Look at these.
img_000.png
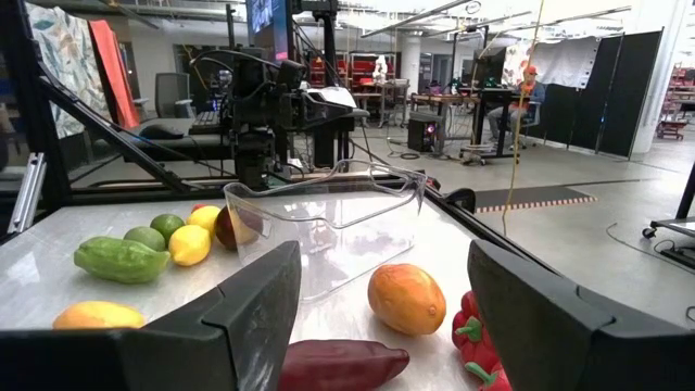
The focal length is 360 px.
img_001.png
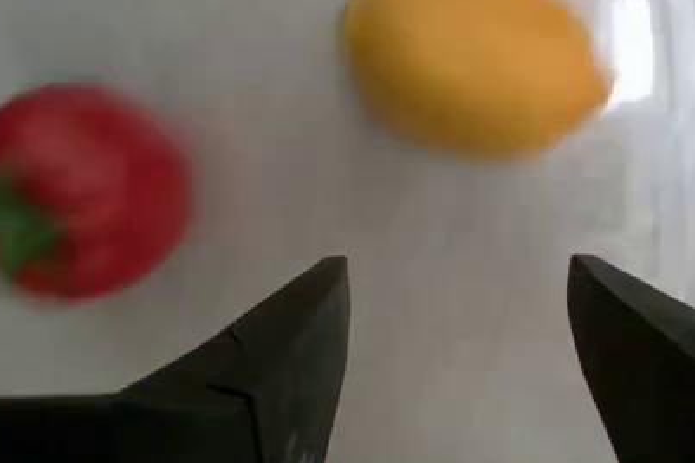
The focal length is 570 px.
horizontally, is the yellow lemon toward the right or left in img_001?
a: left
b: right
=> b: right
